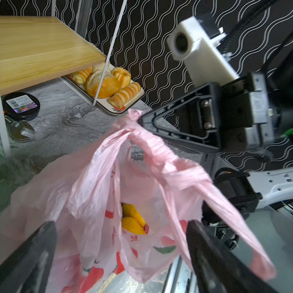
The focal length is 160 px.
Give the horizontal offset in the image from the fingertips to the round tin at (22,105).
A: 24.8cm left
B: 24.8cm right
A

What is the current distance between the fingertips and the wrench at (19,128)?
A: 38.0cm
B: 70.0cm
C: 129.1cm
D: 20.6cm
A

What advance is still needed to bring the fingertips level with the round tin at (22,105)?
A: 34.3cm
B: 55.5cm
A

